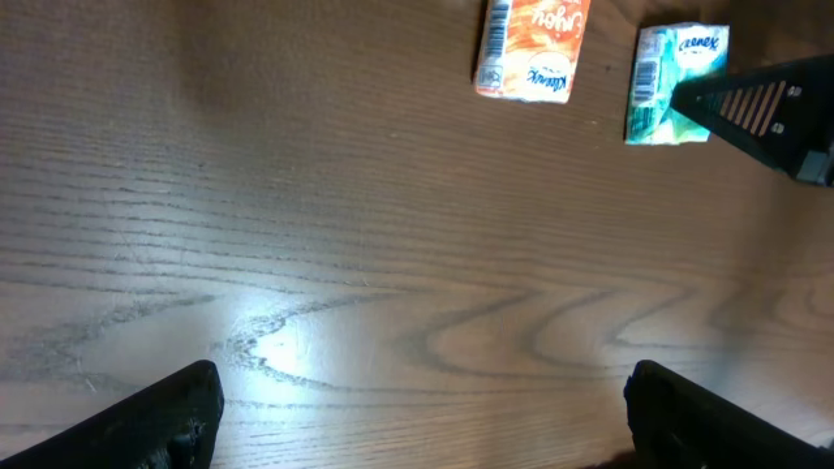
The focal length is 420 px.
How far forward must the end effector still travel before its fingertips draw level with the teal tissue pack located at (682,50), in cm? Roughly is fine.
23 cm
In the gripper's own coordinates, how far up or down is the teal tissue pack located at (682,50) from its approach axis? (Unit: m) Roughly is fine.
Up by 0.06 m
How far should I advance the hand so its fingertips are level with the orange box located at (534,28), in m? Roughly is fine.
0.18 m
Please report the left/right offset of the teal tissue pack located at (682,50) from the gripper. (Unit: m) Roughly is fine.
Right by 0.17 m
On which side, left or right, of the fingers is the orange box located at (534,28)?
Right
